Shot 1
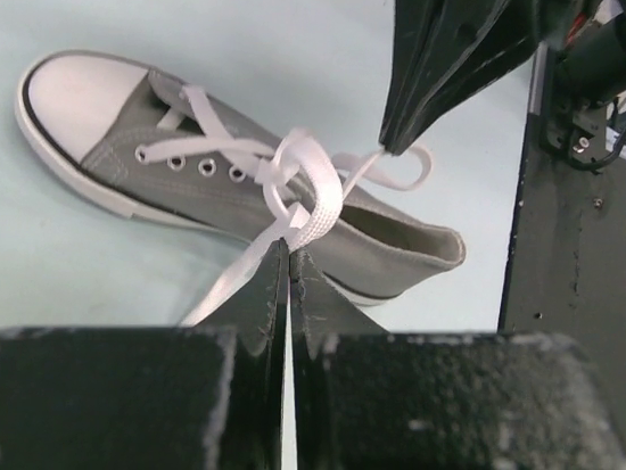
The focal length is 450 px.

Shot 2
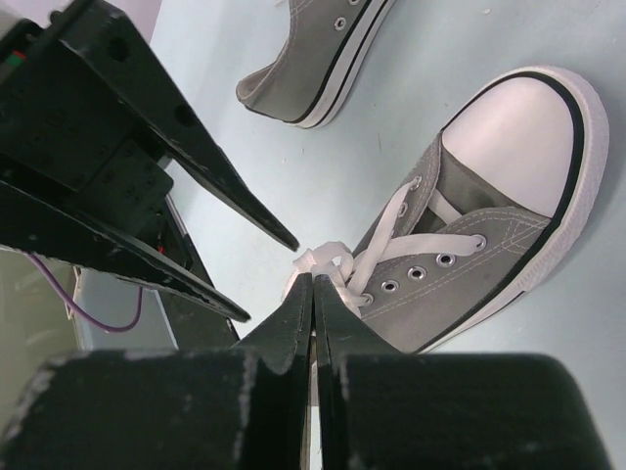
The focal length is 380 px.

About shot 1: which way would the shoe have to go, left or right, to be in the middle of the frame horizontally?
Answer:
right
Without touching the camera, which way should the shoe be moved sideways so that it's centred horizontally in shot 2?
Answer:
left
